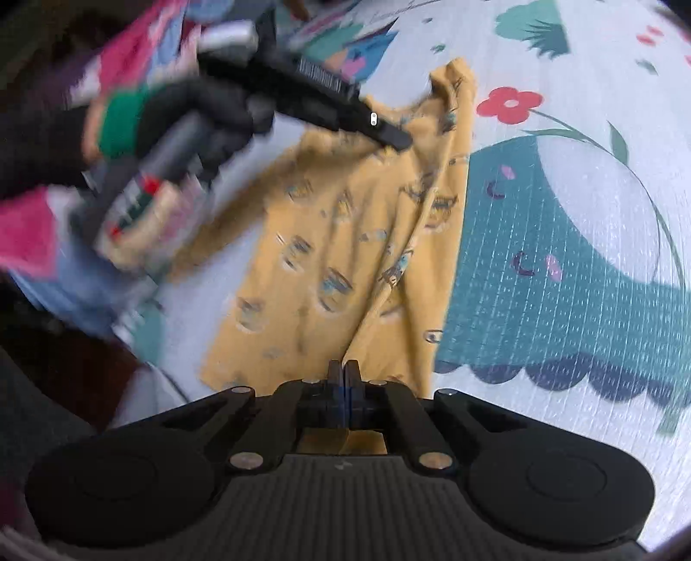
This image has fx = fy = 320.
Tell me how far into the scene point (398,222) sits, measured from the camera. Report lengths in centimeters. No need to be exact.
Approx. 23 centimeters
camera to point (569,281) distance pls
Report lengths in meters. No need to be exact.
Approx. 0.15 meters
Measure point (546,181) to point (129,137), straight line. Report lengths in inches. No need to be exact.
Approx. 13 inches
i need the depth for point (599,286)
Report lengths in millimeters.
Approx. 137 millimeters
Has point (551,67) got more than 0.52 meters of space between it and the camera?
No
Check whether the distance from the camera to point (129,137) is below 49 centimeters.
Yes
